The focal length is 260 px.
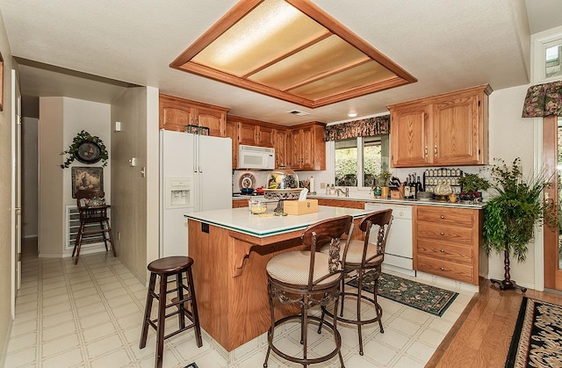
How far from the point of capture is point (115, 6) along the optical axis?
165cm

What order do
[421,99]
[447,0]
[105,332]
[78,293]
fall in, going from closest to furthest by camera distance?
[447,0] < [105,332] < [78,293] < [421,99]

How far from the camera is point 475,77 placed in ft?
9.26

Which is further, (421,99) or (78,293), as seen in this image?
(421,99)

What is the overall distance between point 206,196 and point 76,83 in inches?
95.4

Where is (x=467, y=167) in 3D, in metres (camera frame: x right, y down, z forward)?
(2.51, -0.22, 3.56)

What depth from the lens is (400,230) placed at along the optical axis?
3523 mm

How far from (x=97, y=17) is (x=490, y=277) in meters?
4.73

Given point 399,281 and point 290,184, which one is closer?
point 290,184

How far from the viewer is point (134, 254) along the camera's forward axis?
3.49 metres

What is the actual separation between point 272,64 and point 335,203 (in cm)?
245

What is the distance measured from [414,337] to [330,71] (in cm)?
264

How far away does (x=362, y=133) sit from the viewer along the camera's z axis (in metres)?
4.59

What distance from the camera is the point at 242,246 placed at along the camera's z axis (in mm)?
1835

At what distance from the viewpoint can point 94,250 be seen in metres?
4.55

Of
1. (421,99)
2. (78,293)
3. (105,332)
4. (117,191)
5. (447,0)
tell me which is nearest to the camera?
(447,0)

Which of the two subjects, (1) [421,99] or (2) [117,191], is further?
(2) [117,191]

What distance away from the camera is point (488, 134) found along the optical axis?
10.9 feet

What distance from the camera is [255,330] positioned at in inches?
79.4

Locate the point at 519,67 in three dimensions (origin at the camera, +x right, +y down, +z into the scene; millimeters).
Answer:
(2316, -1135, 2564)

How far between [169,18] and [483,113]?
343 cm

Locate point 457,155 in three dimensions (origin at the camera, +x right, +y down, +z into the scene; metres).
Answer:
(2.18, -0.35, 3.28)

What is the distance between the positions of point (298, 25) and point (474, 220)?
9.07 ft
